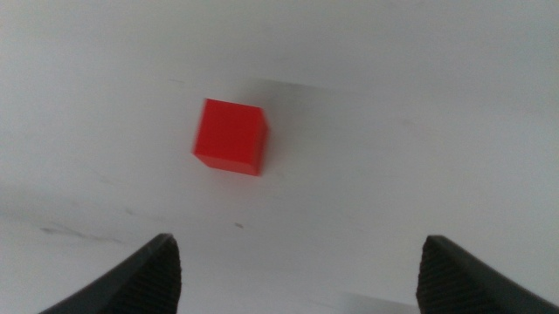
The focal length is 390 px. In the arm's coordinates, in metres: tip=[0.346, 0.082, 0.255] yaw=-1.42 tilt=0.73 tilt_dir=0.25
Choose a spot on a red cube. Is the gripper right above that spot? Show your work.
Red cube: at (231, 138)
Going straight down, the gripper lands at: (311, 298)
Gap right in the picture ≈ -0.061 m
Gap up in the picture ≈ 0.123 m
Picture right, in the arm's axes = (cos(yaw), sin(yaw)) = (cos(-1.42), sin(-1.42)) = (0.150, -0.989)
Picture up, in the arm's axes = (-sin(yaw), cos(yaw)) = (0.989, 0.150)
Move = gap right · picture right + gap up · picture up = -0.061 · (0.150, -0.989) + 0.123 · (0.989, 0.150) = (0.112, 0.079) m
Goal = tip + move = (0.346, 0.082) + (0.112, 0.079) = (0.458, 0.161) m
Length of the move = √(0.112² + 0.079²) = 0.137 m
Lined up (within 0.02 m)? 0.137 ≥ 0.02, so no
